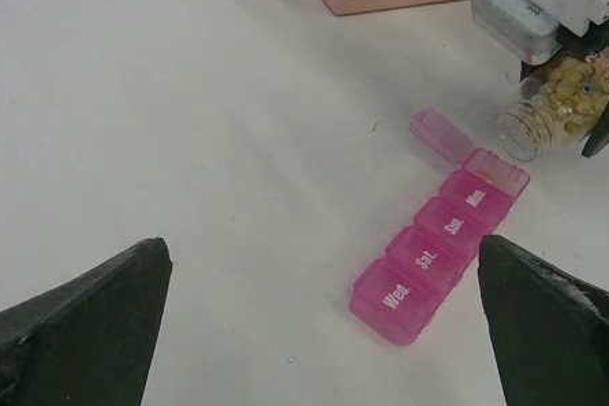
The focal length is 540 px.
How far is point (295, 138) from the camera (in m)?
0.353
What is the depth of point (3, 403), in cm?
7.3
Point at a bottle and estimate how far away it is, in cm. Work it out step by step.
Location: (563, 99)
Opposite edges: (532, 72), (590, 130)
Apparent span = √((590 − 532)² + (130 − 72)²) = 82 px
Actual span ≈ 4.8 cm
Depth = focal length × actual span ÷ apparent span = 540 × 4.8 ÷ 82 = 31.6 cm
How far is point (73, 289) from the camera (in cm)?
10.5
